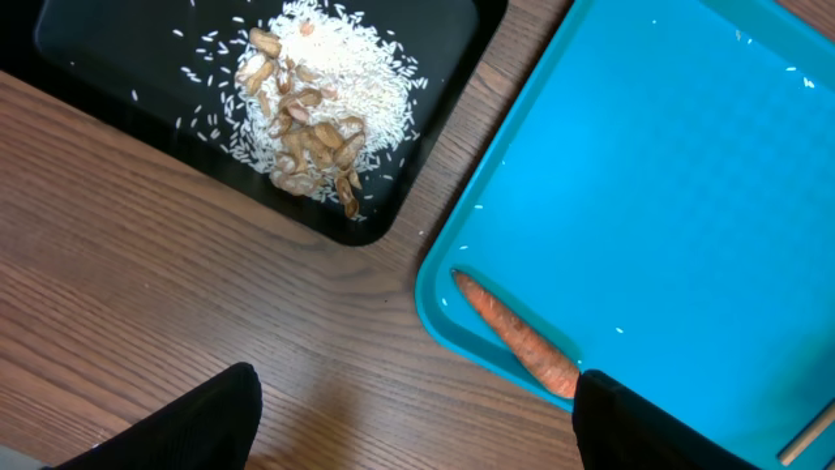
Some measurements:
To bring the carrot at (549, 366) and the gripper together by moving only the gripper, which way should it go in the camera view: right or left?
right
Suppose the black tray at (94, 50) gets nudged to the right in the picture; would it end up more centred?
yes
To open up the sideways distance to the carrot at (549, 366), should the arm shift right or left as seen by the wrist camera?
left
